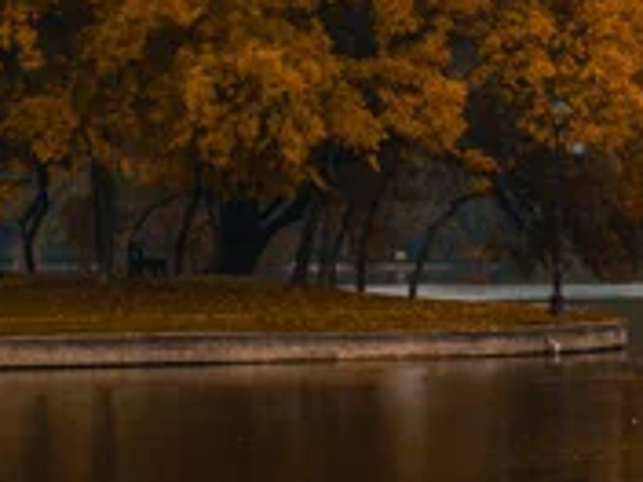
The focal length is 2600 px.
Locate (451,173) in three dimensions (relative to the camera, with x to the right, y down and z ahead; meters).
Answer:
(3.91, -2.05, 79.51)

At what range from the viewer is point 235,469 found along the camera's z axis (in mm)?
34212

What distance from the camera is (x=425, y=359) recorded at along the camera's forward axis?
61.3 meters

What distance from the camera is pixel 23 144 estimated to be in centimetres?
7286

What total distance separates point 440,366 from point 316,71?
10243mm

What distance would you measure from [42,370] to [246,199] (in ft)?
79.5

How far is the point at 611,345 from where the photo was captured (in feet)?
226

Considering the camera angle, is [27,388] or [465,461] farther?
[27,388]

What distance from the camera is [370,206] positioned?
251ft

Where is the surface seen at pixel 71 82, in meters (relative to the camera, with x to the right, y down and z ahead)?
(-6.49, -4.13, 67.45)

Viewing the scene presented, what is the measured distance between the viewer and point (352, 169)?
75755 mm

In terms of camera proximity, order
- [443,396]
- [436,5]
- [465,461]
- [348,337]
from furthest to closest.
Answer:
1. [436,5]
2. [348,337]
3. [443,396]
4. [465,461]

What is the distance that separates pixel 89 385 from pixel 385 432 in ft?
36.8

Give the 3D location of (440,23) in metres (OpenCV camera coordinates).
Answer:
(3.21, -5.90, 71.05)

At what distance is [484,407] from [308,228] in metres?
28.8

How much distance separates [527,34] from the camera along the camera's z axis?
71927mm

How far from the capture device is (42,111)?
66.4m

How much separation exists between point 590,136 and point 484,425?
30435 millimetres

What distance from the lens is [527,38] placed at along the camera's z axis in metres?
72.2

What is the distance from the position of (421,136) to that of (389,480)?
36.7 meters

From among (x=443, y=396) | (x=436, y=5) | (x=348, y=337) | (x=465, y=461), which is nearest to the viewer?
(x=465, y=461)

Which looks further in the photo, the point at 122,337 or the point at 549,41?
the point at 549,41

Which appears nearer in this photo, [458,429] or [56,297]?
[458,429]
